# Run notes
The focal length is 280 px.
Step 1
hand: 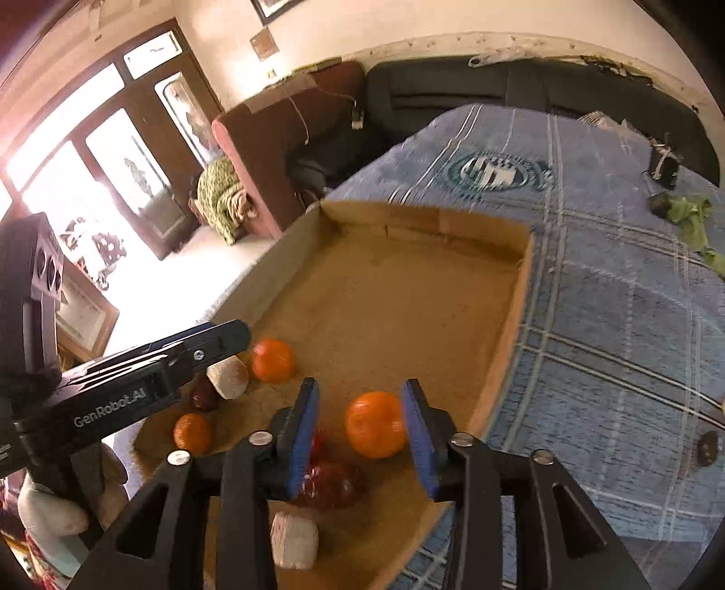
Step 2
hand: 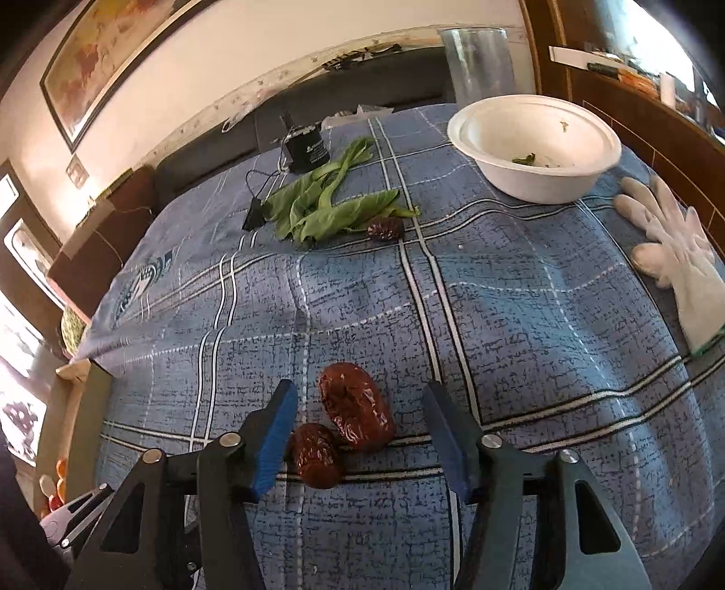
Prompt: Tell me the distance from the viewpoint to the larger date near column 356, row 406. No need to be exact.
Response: Approximately 11 centimeters.

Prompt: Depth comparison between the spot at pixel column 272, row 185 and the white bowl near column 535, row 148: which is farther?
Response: The spot at pixel column 272, row 185.

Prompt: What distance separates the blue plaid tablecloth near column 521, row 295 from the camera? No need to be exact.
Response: Approximately 13 centimeters.

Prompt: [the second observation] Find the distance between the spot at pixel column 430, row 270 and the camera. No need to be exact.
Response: Approximately 14 centimeters.

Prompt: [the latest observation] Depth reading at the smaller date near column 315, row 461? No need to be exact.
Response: Approximately 11 centimeters.

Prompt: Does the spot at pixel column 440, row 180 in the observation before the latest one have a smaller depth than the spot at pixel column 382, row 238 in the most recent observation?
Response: Nope.

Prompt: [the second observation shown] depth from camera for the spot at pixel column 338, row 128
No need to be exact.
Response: Approximately 41 centimeters.

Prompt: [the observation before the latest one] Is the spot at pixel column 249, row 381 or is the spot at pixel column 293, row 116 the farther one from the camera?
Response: The spot at pixel column 293, row 116.

